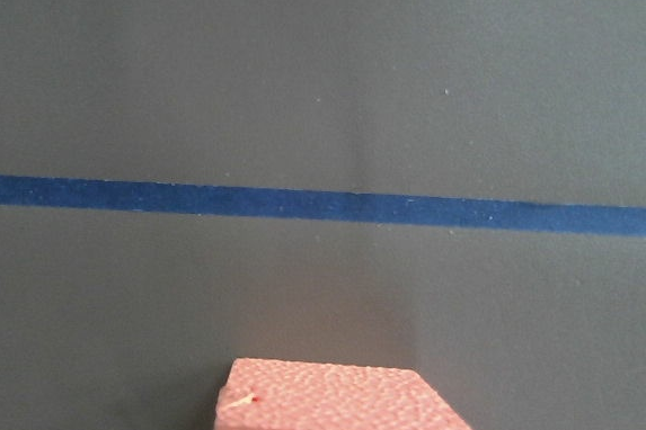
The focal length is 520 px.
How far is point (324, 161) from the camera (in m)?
0.177
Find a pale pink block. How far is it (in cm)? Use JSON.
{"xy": [291, 417], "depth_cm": 12.2}
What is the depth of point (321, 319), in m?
0.174
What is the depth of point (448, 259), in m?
0.176
